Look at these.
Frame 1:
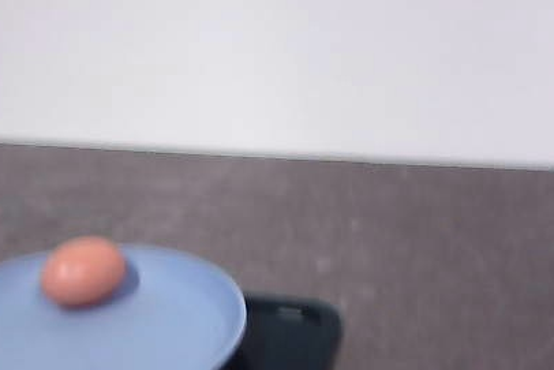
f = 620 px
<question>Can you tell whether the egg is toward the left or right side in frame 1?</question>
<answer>left</answer>
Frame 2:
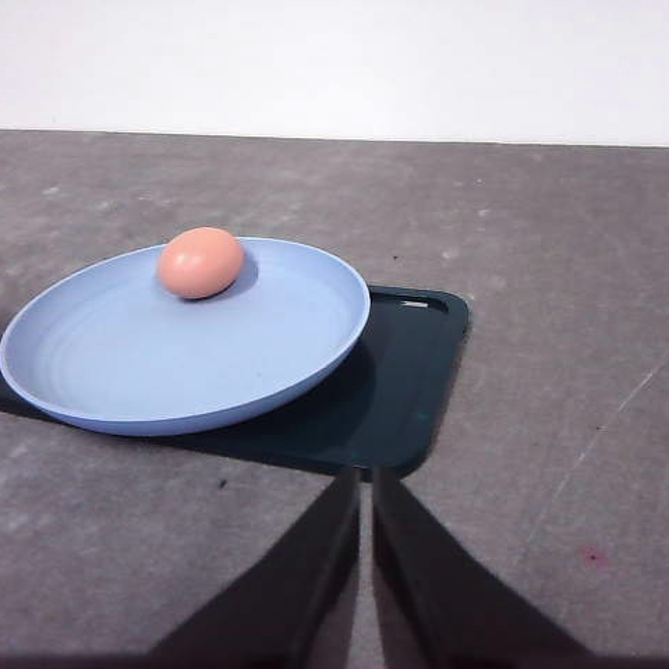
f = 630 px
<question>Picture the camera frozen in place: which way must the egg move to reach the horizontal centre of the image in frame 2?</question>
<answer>right</answer>
